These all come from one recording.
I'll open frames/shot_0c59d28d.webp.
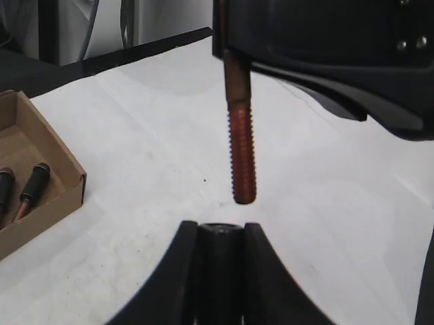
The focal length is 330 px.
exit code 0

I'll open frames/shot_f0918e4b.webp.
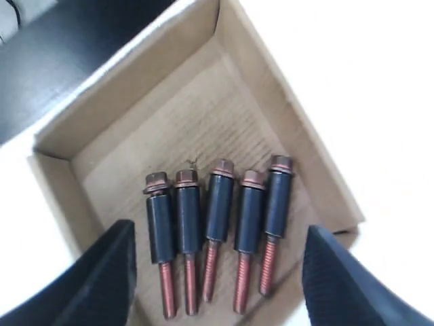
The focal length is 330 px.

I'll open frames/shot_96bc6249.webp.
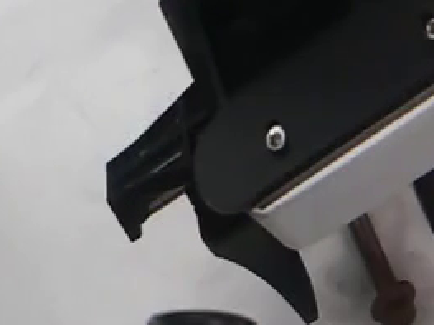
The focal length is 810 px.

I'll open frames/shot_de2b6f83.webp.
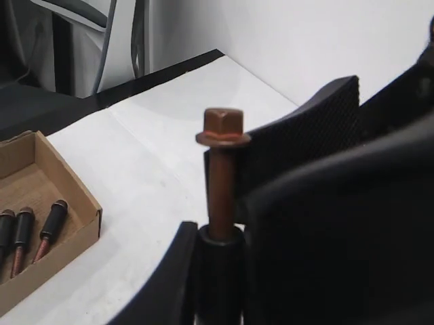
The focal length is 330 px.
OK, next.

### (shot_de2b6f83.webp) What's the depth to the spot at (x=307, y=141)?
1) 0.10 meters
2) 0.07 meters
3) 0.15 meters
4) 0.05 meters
1)

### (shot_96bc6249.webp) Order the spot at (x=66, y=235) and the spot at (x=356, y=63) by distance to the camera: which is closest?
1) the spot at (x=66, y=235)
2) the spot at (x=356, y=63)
2)

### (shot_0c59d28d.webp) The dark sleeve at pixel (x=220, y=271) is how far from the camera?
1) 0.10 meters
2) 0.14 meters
1)

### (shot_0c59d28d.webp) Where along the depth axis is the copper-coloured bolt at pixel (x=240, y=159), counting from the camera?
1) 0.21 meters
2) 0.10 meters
2)

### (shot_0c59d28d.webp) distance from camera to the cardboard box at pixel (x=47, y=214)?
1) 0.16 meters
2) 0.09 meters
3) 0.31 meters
3)

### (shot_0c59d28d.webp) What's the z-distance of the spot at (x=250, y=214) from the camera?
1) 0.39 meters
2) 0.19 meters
1)

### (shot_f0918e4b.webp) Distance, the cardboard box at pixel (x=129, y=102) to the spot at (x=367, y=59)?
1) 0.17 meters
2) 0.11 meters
1)

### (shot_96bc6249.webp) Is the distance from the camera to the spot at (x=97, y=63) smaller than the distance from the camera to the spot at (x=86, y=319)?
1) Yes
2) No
2)

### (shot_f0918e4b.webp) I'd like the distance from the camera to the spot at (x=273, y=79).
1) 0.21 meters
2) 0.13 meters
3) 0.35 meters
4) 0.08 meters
1)

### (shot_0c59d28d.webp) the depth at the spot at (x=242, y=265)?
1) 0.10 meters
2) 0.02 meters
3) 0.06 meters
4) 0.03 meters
1)

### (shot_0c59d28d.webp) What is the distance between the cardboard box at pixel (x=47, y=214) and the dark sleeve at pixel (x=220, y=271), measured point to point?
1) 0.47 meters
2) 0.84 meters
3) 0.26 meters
3)

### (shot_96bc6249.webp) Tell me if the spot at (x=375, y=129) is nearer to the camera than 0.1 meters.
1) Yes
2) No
2)

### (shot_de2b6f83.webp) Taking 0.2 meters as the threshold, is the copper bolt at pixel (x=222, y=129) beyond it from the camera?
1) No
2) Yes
1)

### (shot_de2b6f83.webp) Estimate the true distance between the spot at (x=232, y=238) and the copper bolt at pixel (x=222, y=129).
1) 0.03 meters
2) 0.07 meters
1)

